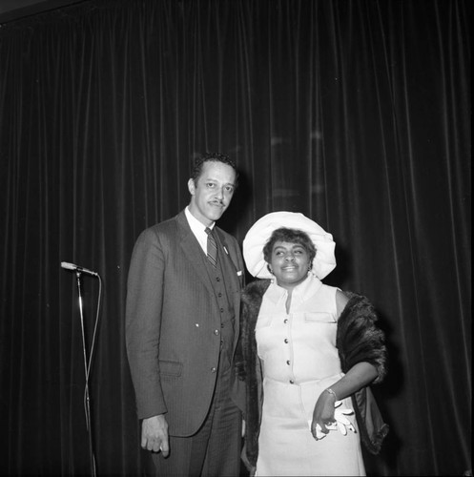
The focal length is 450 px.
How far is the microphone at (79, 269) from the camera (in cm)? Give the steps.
Edges: (60, 264), (98, 274)
Physical size parallel to the image plane ≈ 25.6 cm
Apparent size = √((98 - 60)² + (274 - 264)²) = 39 px
Depth = focal length · physical size / apparent size = 450 · 25.6 / 39 = 295.4 cm
